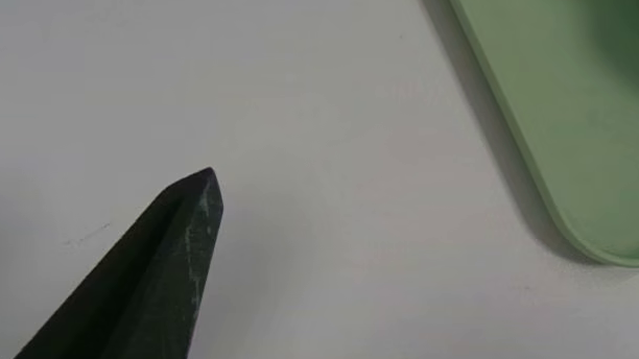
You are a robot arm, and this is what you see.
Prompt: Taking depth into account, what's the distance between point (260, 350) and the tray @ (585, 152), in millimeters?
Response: Close to 143 millimeters.

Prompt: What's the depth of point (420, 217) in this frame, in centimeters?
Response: Looks like 24.6 centimeters.

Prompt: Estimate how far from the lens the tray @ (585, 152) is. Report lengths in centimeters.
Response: I'd estimate 25.3 centimeters.

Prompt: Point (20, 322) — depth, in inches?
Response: Approximately 9.1 inches.

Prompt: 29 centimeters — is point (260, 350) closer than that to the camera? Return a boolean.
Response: True

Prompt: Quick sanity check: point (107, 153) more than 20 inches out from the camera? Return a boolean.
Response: False

